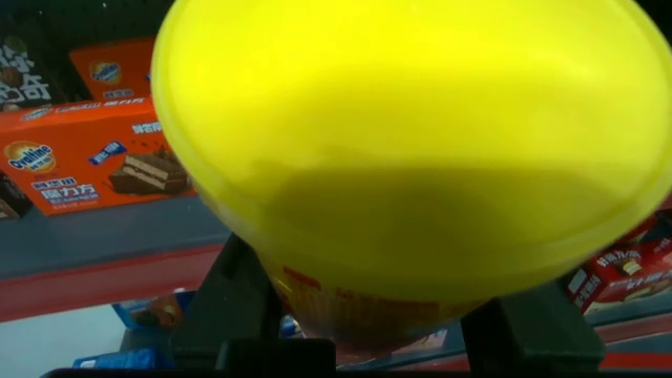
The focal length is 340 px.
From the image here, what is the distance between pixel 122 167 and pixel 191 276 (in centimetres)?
11.9

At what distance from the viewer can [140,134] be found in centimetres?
29.1

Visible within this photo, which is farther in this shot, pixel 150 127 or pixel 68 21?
pixel 68 21

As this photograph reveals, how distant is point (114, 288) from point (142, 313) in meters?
0.35

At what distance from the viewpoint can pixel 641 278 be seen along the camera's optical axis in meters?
0.60

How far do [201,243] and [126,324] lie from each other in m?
0.43

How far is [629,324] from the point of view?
660 mm

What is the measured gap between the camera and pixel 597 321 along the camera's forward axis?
0.65 meters

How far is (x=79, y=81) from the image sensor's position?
0.42 m

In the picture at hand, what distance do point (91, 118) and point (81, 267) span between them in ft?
0.42

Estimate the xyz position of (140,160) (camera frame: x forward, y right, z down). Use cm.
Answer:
(30.7, -17.7, -3.5)

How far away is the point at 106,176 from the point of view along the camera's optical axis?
12.32 inches

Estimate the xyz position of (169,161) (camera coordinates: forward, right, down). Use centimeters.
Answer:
(31.3, -15.3, -3.5)

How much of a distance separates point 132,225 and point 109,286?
0.188ft

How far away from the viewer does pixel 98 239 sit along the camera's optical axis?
12.11 inches

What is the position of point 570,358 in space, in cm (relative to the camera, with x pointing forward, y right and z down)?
(6.5, 4.5, 3.0)

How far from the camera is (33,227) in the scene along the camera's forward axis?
12.59 inches

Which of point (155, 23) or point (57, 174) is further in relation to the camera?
point (155, 23)

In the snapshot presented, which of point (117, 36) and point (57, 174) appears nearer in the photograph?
point (57, 174)

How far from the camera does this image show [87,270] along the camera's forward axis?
0.29m

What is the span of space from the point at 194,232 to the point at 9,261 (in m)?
0.16
